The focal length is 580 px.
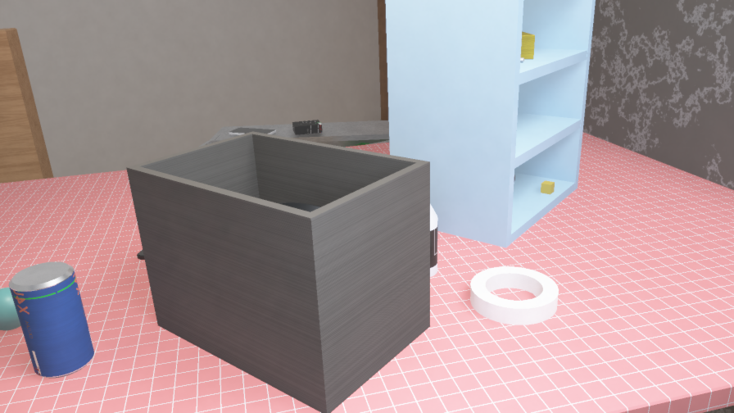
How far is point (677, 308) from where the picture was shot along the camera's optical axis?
0.758 meters

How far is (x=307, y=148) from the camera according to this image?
763 millimetres

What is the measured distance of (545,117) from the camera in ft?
3.790

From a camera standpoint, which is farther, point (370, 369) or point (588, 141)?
point (588, 141)

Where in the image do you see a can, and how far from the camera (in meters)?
[52, 319], 0.646 meters

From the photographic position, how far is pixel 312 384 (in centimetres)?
59.5

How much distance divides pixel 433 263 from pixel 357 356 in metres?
0.275

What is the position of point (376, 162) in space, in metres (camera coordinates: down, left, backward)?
(-0.053, -0.011, -0.698)

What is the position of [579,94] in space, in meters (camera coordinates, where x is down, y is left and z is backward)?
(-0.216, -0.410, -1.117)

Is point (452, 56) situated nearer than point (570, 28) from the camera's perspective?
Yes

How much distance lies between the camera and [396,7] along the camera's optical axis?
933 millimetres

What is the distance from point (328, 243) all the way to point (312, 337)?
0.099 m

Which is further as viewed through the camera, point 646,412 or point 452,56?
point 452,56

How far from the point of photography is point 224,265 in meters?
0.626

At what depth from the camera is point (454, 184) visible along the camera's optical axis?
97.0 centimetres

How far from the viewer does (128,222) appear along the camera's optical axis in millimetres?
1121

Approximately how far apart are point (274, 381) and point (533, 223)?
58.2 cm

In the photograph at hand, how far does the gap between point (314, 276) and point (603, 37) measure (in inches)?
49.07
